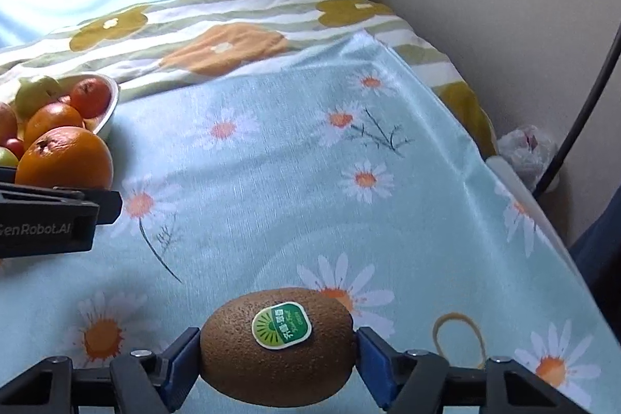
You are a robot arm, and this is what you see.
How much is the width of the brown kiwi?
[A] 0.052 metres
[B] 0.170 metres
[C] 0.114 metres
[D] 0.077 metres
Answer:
A
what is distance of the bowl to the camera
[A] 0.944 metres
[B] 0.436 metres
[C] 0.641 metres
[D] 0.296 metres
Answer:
D
